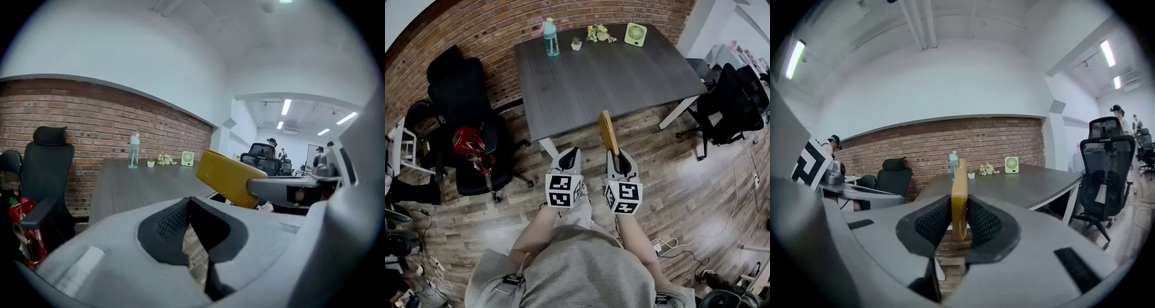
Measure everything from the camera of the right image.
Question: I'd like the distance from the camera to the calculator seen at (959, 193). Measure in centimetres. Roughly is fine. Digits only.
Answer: 9

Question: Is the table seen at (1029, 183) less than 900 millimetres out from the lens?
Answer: yes

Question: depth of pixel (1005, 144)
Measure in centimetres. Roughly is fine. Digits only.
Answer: 114

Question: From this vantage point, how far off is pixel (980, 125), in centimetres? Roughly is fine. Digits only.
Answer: 112

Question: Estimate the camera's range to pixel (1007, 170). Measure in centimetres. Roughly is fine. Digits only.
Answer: 84

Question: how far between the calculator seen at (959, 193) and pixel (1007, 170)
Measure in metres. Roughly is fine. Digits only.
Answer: 0.88

